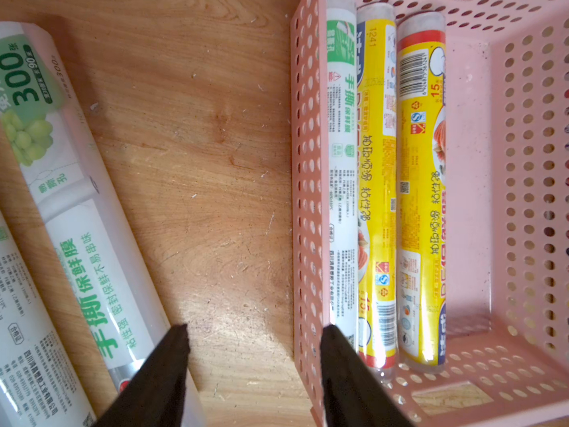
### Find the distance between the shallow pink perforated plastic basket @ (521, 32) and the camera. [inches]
10.6in

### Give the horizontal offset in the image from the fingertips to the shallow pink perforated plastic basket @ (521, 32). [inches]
10.8in to the right

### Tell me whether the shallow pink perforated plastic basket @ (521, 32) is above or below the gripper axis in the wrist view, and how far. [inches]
3.8in up

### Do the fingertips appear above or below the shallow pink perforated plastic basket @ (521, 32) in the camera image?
below

